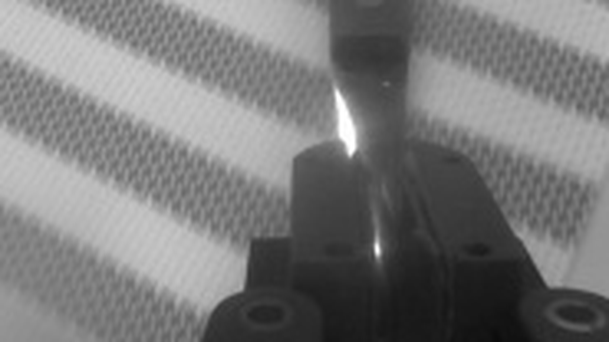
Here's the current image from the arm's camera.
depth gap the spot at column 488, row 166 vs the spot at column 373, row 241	1.3in
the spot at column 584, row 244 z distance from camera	4.3in
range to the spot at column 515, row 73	4.7in
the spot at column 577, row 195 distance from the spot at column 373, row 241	1.8in
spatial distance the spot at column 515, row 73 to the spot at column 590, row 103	0.5in
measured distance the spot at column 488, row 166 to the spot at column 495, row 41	0.9in
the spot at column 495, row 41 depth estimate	4.8in
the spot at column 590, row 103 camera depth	4.6in
